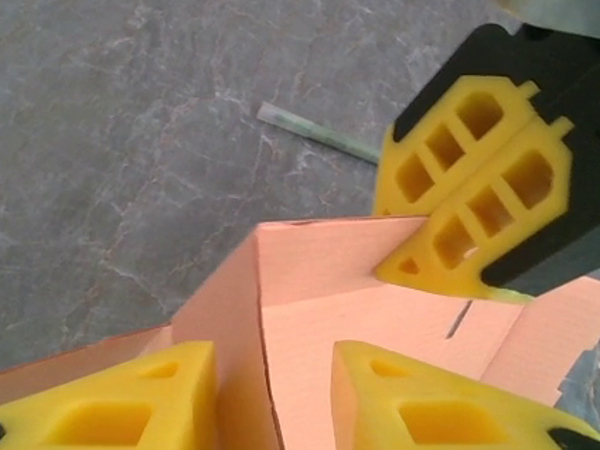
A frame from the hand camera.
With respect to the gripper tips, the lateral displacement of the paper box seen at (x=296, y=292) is 0.2in to the right.
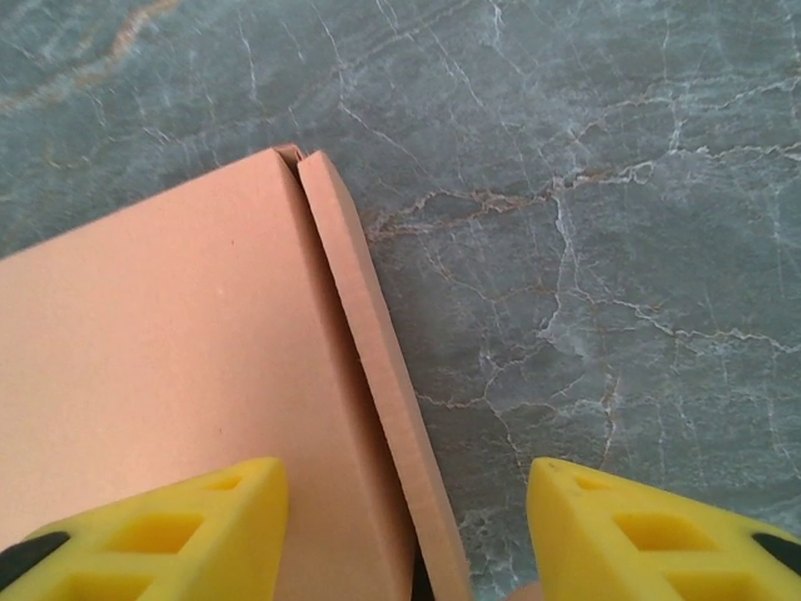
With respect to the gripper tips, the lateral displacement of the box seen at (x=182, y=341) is 1.9in to the left.
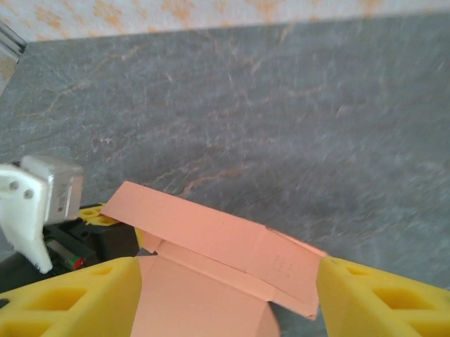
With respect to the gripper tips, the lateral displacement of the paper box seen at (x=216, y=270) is 0.5in to the left.
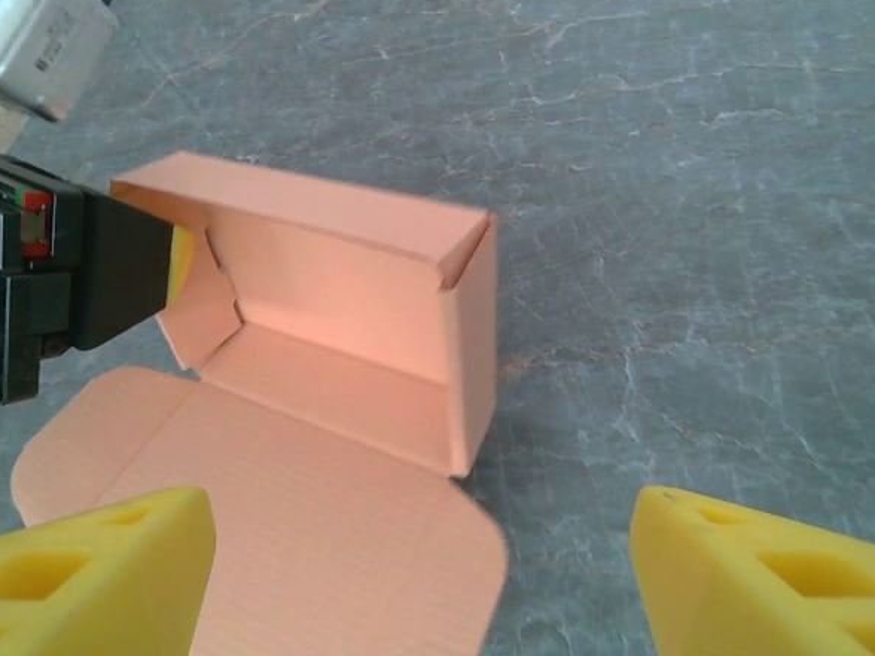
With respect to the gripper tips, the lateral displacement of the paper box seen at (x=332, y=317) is 1.6in to the left.
